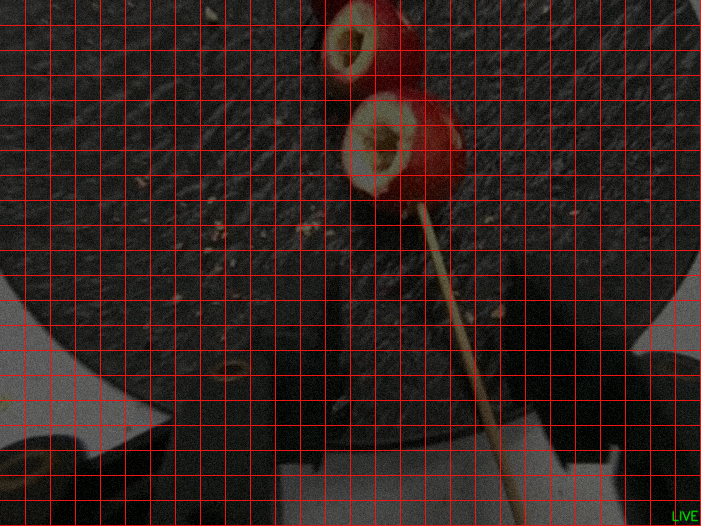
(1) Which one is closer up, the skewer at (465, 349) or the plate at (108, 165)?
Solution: skewer
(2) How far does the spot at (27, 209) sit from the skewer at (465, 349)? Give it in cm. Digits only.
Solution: 11.2
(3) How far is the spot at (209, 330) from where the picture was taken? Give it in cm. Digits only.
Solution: 11.5
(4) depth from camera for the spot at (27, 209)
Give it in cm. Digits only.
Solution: 12.1
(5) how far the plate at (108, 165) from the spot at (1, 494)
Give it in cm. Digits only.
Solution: 9.9
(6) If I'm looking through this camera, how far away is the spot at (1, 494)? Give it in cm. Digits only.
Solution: 5.1
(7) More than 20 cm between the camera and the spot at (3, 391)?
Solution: no
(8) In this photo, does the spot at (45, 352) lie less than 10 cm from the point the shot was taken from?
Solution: no
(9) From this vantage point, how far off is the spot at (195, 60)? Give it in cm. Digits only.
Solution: 14.7
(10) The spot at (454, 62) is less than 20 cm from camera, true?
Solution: yes
